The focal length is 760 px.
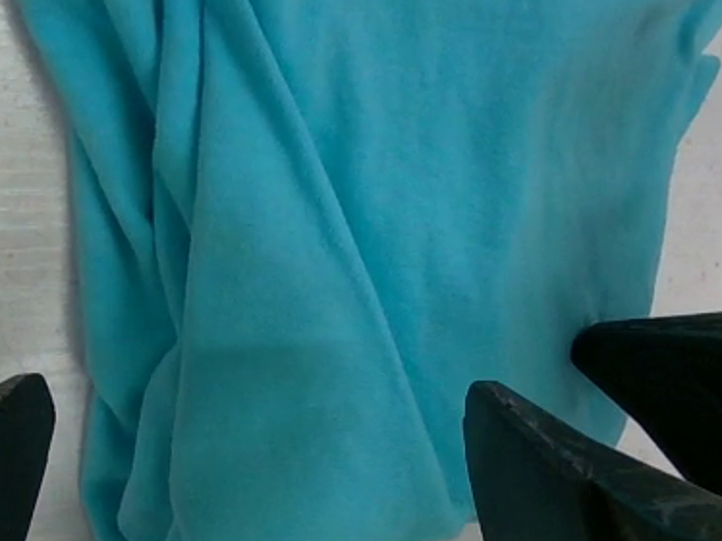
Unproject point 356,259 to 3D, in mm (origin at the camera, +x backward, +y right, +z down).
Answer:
(-174, -1, -2)

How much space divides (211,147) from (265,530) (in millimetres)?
91

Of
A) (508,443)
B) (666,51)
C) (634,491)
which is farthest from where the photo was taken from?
(666,51)

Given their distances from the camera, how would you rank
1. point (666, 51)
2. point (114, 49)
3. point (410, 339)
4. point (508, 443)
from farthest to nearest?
point (666, 51) > point (410, 339) > point (114, 49) > point (508, 443)

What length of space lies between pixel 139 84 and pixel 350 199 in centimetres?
5.3

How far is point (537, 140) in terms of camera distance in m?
0.201

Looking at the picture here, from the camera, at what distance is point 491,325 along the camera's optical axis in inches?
8.21

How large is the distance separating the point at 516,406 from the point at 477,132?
8.4 cm

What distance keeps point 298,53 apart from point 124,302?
70 mm

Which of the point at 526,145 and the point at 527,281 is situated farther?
the point at 527,281

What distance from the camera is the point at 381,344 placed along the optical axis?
18.3 centimetres

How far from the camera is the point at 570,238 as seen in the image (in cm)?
23.3

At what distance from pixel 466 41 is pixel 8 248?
4.51 inches

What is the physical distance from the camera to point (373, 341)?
0.181 meters

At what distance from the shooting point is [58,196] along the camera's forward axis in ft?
0.552

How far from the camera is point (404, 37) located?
6.78 inches

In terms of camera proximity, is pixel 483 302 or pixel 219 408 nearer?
pixel 219 408

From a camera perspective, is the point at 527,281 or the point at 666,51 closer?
the point at 527,281

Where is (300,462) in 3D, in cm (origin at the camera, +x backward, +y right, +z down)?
(-17.9, -1.5, 4.6)

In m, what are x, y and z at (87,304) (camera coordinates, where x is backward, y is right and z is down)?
(-0.174, -0.065, 0.008)

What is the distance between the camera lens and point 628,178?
249mm

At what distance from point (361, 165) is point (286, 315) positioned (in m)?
0.038

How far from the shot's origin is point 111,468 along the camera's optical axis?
7.39 inches
